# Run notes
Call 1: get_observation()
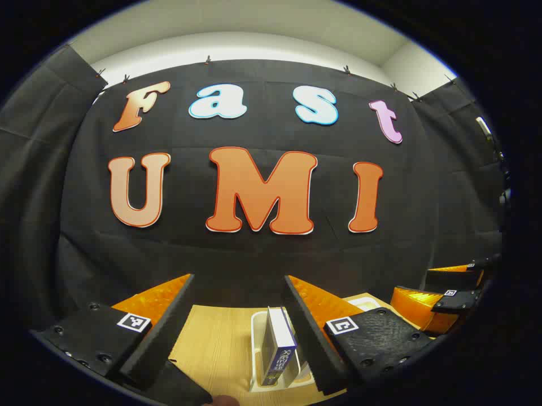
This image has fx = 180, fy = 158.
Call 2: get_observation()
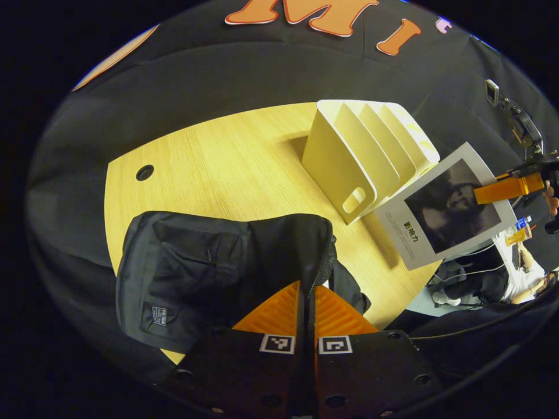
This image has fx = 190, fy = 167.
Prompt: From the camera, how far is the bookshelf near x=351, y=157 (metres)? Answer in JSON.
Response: {"result_m": 0.297}

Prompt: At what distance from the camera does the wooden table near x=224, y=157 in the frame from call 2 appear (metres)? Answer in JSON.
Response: {"result_m": 0.464}

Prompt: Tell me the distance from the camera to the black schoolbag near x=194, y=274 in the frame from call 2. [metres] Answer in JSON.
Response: {"result_m": 0.294}

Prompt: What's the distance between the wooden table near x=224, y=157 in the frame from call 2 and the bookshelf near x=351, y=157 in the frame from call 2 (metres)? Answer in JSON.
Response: {"result_m": 0.324}

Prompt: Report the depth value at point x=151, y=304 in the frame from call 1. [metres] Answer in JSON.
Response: {"result_m": 0.075}

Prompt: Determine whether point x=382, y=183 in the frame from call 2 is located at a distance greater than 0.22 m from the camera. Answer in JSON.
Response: {"result": true}

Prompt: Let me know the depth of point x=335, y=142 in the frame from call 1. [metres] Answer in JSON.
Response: {"result_m": 0.648}

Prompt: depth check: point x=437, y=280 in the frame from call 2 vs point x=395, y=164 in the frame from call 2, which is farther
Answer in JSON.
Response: {"result": "point x=437, y=280 in the frame from call 2"}

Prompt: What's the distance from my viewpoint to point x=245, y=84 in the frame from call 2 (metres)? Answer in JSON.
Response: {"result_m": 0.437}

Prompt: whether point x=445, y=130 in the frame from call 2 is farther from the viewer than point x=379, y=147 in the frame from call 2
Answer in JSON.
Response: {"result": true}

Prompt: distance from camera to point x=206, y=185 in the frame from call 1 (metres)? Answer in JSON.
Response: {"result_m": 0.615}

